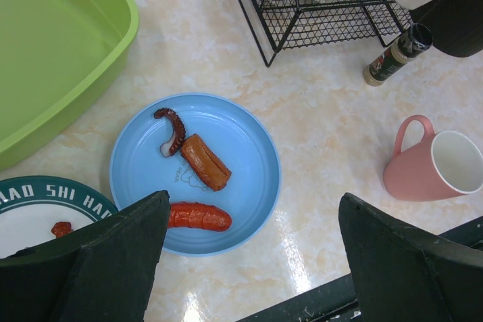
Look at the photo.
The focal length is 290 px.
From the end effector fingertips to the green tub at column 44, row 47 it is 0.374 metres.
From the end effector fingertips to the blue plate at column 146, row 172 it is 0.233 metres.
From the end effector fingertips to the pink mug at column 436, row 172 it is 0.288 metres.
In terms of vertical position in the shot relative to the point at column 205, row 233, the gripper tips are further up.
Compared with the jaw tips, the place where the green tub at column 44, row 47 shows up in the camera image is higher.
